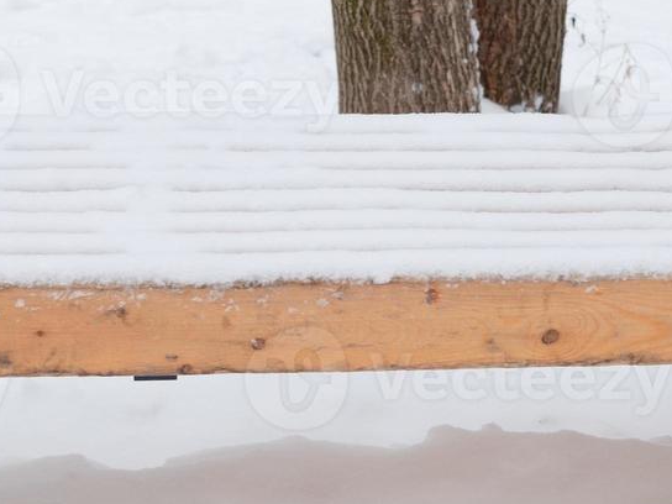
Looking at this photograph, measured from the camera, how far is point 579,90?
15.2 feet

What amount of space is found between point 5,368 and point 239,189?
0.45m

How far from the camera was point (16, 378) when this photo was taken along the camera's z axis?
3258 mm

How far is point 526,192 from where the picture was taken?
2744 millimetres

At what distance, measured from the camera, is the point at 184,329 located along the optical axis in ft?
8.17

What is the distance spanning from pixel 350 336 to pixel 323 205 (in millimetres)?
253

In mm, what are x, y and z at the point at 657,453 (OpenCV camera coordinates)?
(513, 321, 3042)

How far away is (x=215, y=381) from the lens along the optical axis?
3.37 m

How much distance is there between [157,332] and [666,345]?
0.68m

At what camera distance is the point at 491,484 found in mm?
2964

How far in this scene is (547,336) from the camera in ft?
8.27

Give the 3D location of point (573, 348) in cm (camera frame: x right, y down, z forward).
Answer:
(32, 13, 253)

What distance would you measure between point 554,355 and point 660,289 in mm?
165

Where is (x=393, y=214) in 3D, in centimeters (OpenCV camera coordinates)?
(8, -5, 265)

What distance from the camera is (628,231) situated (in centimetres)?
261

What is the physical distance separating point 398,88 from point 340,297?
128 cm

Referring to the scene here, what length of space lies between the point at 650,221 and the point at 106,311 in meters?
0.76

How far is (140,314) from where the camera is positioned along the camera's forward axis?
2.48m
